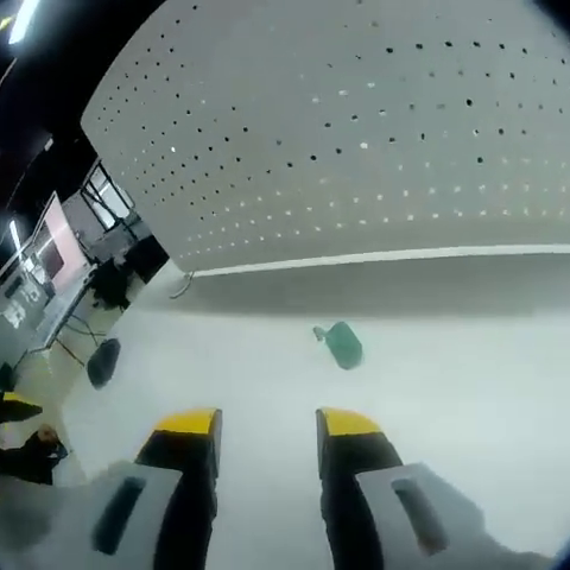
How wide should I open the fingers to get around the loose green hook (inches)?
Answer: 0.9
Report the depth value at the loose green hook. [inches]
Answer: 7.6
